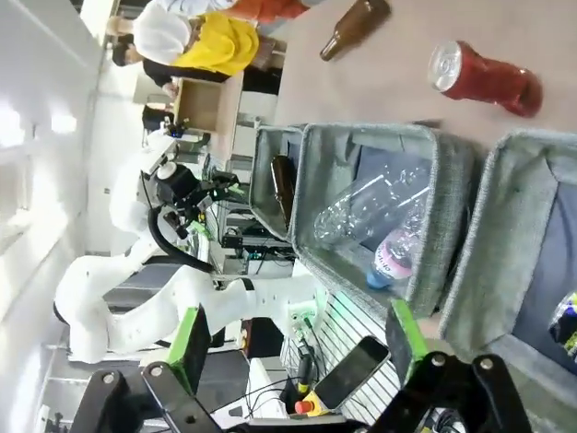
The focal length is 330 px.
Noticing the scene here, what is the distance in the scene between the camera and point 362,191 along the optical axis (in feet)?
1.753

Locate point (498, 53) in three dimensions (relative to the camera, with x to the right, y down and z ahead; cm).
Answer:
(24.7, -19.4, 30.7)

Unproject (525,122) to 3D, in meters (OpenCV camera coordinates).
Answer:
(0.251, -0.102, 0.281)

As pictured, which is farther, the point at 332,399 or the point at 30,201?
the point at 30,201

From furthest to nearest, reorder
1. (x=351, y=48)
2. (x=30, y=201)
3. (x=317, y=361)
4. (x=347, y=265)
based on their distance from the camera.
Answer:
(x=30, y=201) → (x=317, y=361) → (x=351, y=48) → (x=347, y=265)

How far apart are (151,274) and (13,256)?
274.8 centimetres

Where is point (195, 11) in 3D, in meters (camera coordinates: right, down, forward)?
(-0.313, -0.698, 0.956)

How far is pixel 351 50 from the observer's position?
608 millimetres

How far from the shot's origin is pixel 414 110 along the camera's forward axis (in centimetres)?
44.8

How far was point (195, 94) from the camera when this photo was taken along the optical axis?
239.7 centimetres

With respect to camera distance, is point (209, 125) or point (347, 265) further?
point (209, 125)

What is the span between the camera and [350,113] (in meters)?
0.606

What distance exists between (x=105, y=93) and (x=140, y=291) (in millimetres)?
3150

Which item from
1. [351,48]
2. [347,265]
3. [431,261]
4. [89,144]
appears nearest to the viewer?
[431,261]

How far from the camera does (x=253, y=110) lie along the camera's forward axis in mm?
2378

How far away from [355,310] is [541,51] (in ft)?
2.193

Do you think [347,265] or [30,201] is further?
[30,201]

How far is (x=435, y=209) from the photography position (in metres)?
0.306

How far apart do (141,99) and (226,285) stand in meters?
4.743

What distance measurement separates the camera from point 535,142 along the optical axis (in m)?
0.221

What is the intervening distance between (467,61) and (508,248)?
18.4 centimetres

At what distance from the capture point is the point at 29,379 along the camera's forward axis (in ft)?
7.251

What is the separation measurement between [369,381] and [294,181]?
50.8 centimetres
